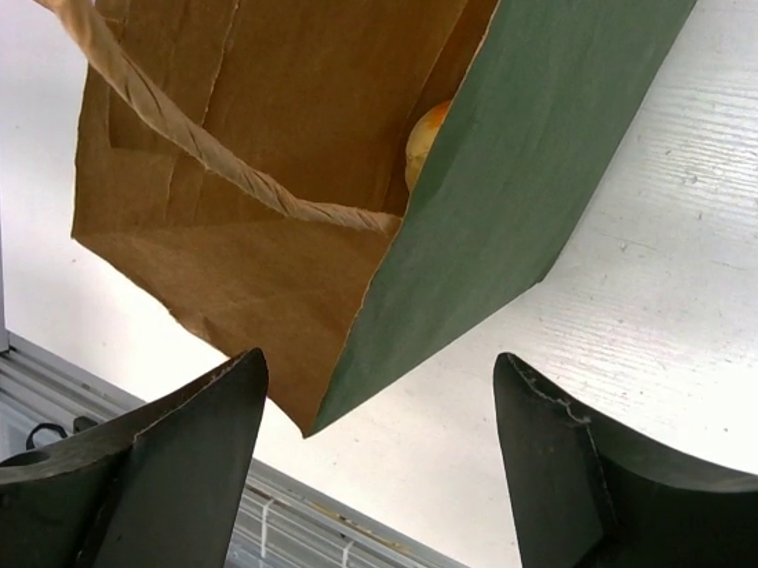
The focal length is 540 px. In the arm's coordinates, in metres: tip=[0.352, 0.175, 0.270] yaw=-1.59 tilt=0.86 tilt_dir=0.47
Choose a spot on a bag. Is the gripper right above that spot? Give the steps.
Bag: pixel (310, 66)
Where the gripper would land: (378, 363)
Error right in the picture: about -0.082 m
Error up in the picture: about 0.106 m
Picture right, in the arm's axes = (cos(yaw), sin(yaw)) = (cos(-1.59), sin(-1.59)) = (-0.019, -1.000)
Picture up, in the arm's axes = (-sin(yaw), cos(yaw)) = (1.000, -0.019)
Move = error right * picture right + error up * picture up = -0.082 * (-0.019, -1.000) + 0.106 * (1.000, -0.019) = (0.108, 0.080) m
Target = tip + move = (0.352, 0.175) + (0.108, 0.080) = (0.460, 0.255) m
Length of the move = sqrt(0.108^2 + 0.080^2) = 0.134 m
Lined up (within 0.02 m)? 0.134 >= 0.02, so no
